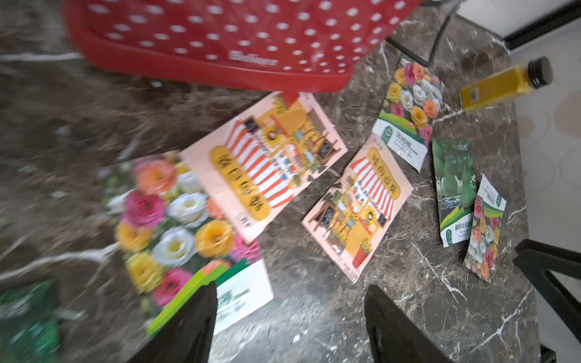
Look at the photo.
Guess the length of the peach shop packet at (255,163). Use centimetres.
17.2 centimetres.
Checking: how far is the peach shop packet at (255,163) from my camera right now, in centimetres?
That's 23.2 centimetres.
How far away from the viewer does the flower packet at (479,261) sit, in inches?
Maybe 14.9 inches.
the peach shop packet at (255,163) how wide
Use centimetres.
About 11.0 centimetres.
